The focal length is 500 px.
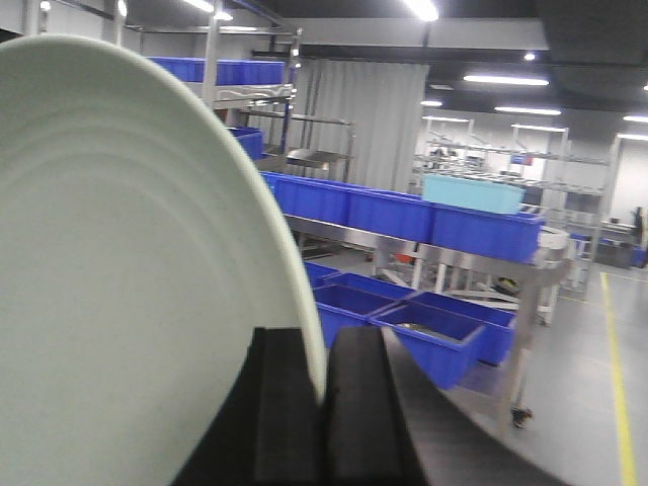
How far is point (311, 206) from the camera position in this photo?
2062mm

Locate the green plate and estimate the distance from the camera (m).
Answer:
(133,274), 0.162 m

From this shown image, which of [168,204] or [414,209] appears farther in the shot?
[414,209]

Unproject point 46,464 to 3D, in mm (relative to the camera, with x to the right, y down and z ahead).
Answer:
(-91, 79, 165)

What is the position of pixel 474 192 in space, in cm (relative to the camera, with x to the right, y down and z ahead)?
(54.2, -11.0, 179.7)

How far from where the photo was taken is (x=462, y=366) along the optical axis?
1.777 meters

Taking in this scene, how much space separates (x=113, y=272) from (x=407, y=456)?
0.124 meters

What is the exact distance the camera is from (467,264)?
171.8 cm

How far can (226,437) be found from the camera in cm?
7.9

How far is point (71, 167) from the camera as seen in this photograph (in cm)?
17.5

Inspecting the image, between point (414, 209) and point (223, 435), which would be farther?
point (414, 209)

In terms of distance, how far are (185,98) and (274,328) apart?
0.231 feet

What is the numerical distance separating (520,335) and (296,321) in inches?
66.99

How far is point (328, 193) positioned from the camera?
6.649 ft

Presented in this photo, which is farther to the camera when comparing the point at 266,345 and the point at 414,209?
the point at 414,209

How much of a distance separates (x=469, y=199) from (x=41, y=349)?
175.0cm

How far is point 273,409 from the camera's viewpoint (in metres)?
0.083

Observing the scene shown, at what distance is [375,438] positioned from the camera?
0.079 m
